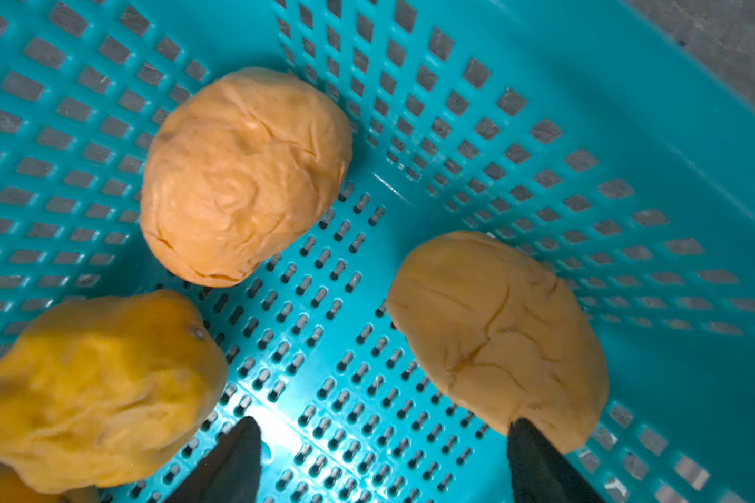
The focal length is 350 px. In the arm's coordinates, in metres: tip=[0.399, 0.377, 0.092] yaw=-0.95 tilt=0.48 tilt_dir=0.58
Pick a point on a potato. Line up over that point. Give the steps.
Potato: at (499, 336)
Where the gripper would land: (389, 351)
Error right in the image ≈ 0.034 m
Error up in the image ≈ 0.020 m
Image right, in the arm's axes = (cos(yaw), sin(yaw)) = (cos(-0.95), sin(-0.95)) = (0.582, -0.813)
Image up, in the arm's axes = (-sin(yaw), cos(yaw)) = (0.813, 0.582)
Move = error right · image right + error up · image up = 0.034 · (0.582, -0.813) + 0.020 · (0.813, 0.582) = (0.036, -0.016) m
New position = tip + move = (0.399, 0.377) + (0.036, -0.016) = (0.435, 0.361) m
Length of the move = √(0.036² + (-0.016)²) = 0.039 m
Already lined up (within 0.02 m)? 0.039 ≥ 0.02, so no
